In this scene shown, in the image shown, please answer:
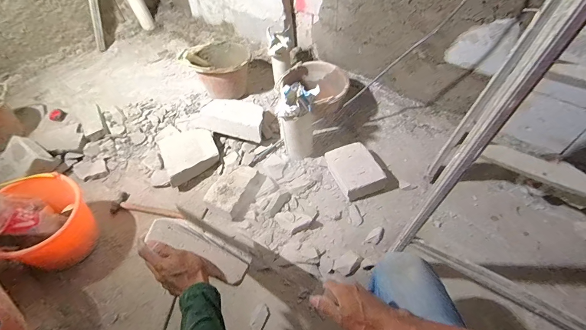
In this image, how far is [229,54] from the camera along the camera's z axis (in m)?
1.44

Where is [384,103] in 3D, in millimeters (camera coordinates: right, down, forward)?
(412, -277, 1333)

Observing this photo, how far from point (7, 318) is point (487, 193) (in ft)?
4.79

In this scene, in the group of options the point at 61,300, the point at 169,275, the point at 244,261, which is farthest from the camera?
the point at 61,300

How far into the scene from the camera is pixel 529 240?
94.1cm

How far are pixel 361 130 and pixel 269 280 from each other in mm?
719

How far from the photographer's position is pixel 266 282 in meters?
0.91

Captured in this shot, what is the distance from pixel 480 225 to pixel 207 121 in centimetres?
106.8

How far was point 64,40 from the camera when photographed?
1.70 metres

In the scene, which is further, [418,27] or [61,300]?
[418,27]

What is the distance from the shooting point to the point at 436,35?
1118 millimetres

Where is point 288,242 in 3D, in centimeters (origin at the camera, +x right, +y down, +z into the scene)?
(-1.5, 25.3, 96.7)

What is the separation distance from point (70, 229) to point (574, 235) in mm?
1642

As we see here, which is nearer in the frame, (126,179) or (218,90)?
(126,179)

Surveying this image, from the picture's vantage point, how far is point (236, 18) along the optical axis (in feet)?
5.25

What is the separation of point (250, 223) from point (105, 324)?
511mm

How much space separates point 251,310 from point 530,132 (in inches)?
45.95

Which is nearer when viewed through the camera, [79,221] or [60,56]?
[79,221]

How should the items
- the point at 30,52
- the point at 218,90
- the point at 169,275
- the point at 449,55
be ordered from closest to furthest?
the point at 169,275 < the point at 449,55 < the point at 218,90 < the point at 30,52

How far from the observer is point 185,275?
518 mm

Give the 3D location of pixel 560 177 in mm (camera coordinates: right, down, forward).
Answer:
(718, 34, 793)

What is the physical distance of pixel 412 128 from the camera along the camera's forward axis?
4.185 feet

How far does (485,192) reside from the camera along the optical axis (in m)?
1.06
